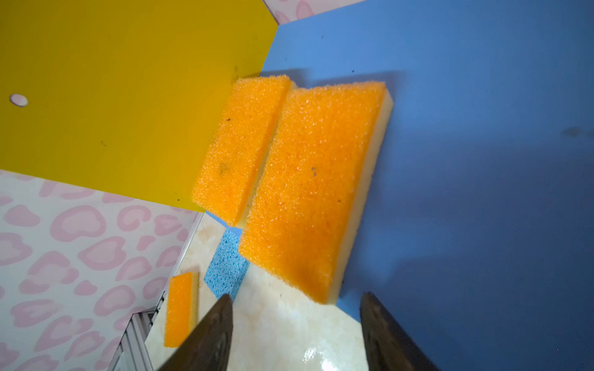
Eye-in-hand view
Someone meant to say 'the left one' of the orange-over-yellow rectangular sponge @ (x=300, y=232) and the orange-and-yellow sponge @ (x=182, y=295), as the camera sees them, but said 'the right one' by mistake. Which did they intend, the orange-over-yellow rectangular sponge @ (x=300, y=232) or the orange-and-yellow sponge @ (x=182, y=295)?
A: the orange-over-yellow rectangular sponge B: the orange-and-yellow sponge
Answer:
B
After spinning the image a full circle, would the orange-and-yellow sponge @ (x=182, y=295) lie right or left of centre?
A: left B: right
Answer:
A
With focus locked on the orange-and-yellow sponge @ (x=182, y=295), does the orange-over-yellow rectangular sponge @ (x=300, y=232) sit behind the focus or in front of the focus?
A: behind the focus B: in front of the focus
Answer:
B
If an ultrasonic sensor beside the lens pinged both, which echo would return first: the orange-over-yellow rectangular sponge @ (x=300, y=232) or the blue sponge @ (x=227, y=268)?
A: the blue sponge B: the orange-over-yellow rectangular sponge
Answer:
B
